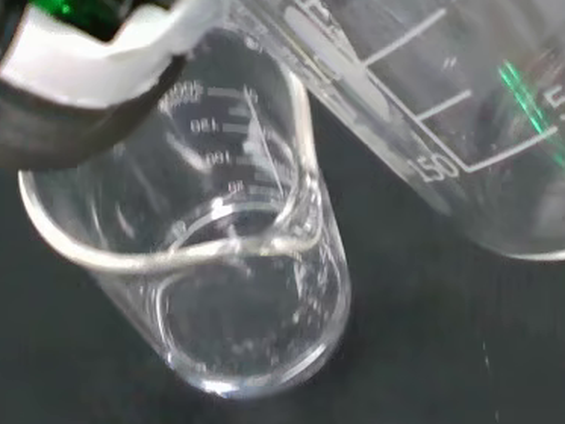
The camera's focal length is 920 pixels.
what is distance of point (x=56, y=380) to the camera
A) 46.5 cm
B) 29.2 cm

B)

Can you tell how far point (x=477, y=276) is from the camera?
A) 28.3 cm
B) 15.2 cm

A)

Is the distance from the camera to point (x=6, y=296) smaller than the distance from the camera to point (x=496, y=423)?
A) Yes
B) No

B)

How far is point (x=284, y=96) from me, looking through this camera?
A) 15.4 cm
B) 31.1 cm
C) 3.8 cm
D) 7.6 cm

B)

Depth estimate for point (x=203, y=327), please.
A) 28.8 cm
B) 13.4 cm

A)

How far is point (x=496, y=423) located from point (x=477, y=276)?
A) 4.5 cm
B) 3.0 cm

A)

